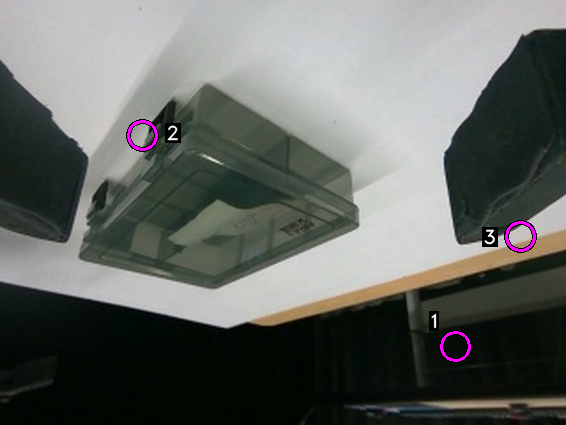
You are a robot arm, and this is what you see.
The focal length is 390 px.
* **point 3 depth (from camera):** 0.4 m.
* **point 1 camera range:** 1.8 m.
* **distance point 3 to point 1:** 1.7 m.
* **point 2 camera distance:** 0.3 m.
